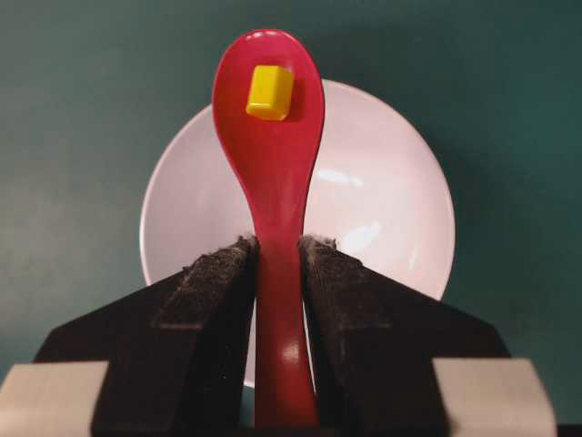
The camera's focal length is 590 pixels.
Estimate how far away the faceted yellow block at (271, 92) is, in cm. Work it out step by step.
True size: about 1.2 cm
Edges: (250, 90), (291, 95)
Size in pixels = sqrt((291 - 250)^2 + (95 - 90)^2) = 41 px
Distance from the camera = focal length * true size / size in pixels = 590 * 1.2 / 41 = 17.3 cm
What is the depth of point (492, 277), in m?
0.330
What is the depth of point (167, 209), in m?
0.304
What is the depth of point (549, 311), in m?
0.325
